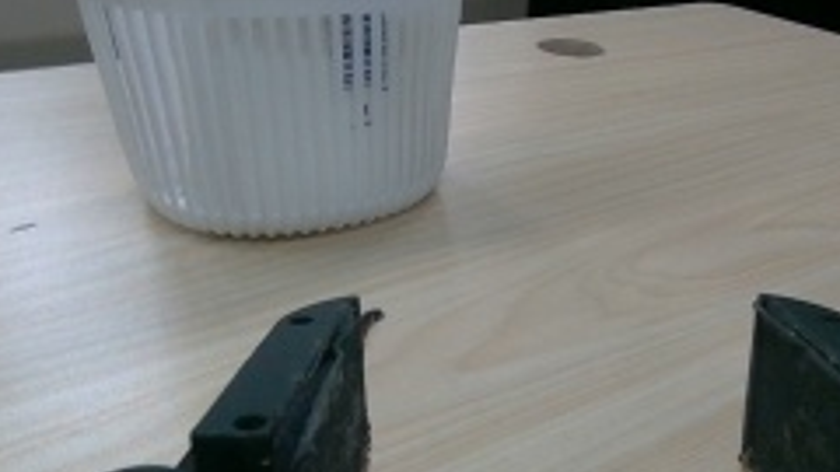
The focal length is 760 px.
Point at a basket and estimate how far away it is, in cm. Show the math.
Location: (274, 71)
Edge pixels: (93, 48), (448, 81)
Apparent size = √((448 − 93)² + (81 − 48)²) = 357 px
Real size ≈ 13.3 cm
Distance from the camera = focal length × real size / apparent size = 760 × 13.3 / 357 = 28.3 cm
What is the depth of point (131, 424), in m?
0.20
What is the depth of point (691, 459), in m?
0.21
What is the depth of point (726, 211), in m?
0.36
